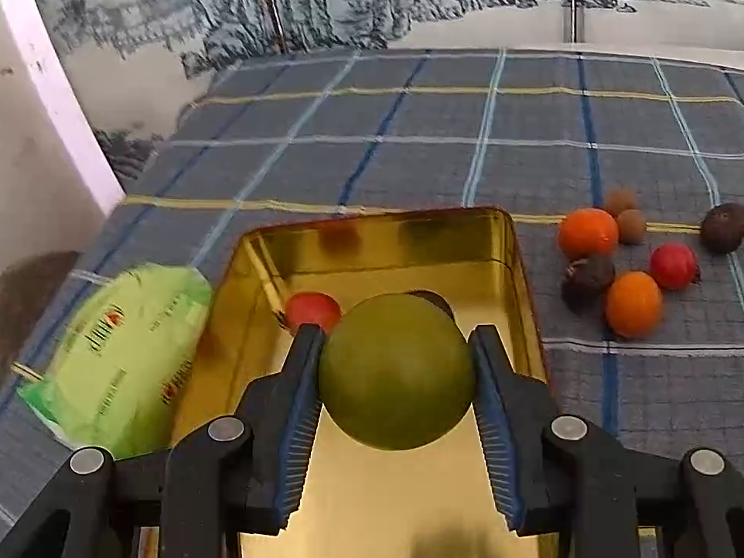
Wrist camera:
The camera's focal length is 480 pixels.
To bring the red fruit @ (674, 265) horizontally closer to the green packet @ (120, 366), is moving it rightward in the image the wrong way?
yes
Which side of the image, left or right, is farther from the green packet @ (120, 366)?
right
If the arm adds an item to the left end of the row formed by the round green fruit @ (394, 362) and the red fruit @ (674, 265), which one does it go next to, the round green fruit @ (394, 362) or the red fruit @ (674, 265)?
the round green fruit
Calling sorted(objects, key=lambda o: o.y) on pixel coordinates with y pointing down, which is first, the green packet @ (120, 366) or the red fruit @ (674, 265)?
the red fruit
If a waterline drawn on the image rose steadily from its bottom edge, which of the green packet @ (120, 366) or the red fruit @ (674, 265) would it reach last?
the red fruit
